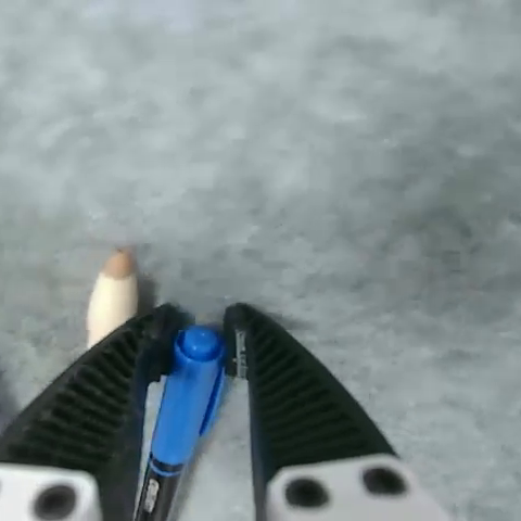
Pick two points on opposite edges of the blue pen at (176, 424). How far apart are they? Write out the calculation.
Actual size ≈ 1.5 cm
Edges: (156, 419), (207, 432)
Size in the image = √((207 - 156)² + (432 - 419)²) = 53 px
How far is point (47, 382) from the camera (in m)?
0.14
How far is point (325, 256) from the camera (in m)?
0.11
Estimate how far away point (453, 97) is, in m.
0.09
